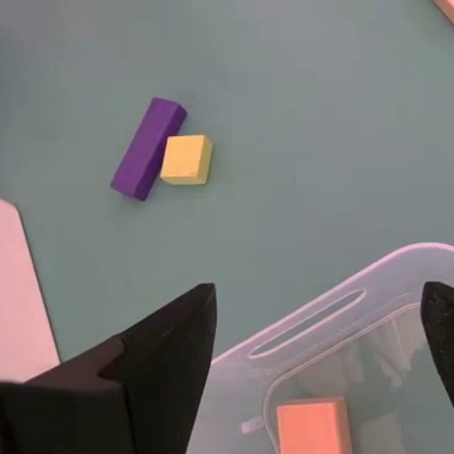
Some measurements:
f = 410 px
(1) gripper goes 2 cm forward, fingertips past the salmon-orange bar at 314,421?
Solution: nope
(2) The yellow cube at 188,153 doesn't move. Which way, right or left, does the salmon-orange bar at 314,421 need to travel in the image to reach it?
Solution: left
(3) So the gripper's too close to the salmon-orange bar at 314,421 — which way should it move in the image, up or down?
Solution: up
(4) Which direction in the image, down or up, should the purple bar at 134,177 be moved toward the salmon-orange bar at 314,421?
Solution: down
(5) For a robot that picked up the purple bar at 134,177, which way would it carry it to reach the salmon-orange bar at 314,421, left or right in the frame?
Solution: right
(6) To drag the yellow cube at 188,153 across to the salmon-orange bar at 314,421, does it go up or down in the image?
Solution: down
